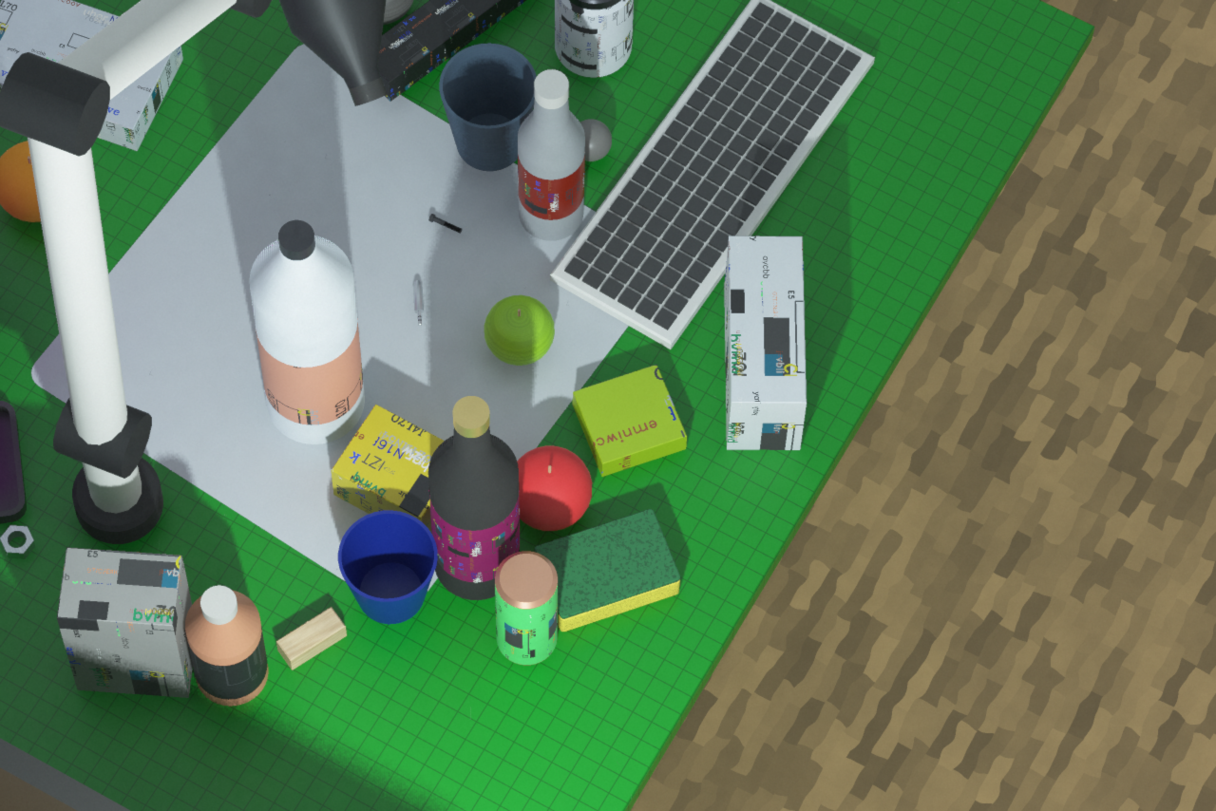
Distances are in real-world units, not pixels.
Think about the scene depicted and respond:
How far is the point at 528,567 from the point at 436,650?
0.158 metres

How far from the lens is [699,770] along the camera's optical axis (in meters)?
4.242

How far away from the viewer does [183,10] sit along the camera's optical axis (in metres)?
3.040

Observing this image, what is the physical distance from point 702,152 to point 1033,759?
93.1 cm

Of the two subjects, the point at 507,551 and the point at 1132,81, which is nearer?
the point at 507,551

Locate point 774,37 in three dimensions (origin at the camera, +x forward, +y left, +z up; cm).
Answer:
(371.1, -15.6, 34.4)

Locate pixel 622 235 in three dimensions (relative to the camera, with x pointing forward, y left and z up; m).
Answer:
(3.617, -0.013, 0.155)

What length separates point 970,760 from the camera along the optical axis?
4.251m

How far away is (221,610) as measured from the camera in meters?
3.302

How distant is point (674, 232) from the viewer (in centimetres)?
362.0

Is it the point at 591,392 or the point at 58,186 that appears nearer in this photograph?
the point at 58,186

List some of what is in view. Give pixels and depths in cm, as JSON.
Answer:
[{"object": "plug", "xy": [418, 300], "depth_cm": 359.5}]

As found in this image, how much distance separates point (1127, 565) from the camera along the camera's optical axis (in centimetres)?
435.3

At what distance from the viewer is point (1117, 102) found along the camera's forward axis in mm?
4609

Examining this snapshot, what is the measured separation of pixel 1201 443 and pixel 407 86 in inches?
45.86

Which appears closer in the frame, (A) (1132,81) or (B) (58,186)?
(B) (58,186)

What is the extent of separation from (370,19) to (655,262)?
14.74 inches

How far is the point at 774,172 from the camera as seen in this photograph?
364.9cm
